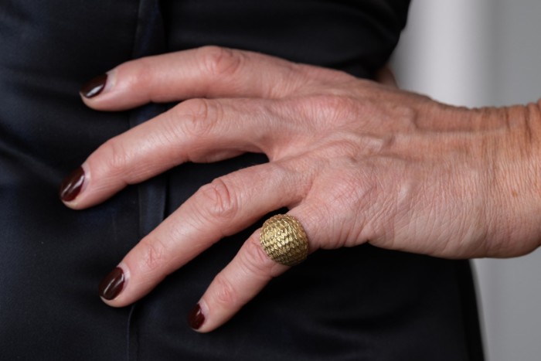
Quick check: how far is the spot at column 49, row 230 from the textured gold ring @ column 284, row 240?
8.1 cm
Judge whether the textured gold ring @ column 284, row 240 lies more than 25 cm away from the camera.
Yes
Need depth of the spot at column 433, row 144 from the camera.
39.3 cm
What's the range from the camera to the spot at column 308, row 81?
40.6 cm
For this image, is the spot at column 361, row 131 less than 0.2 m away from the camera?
No
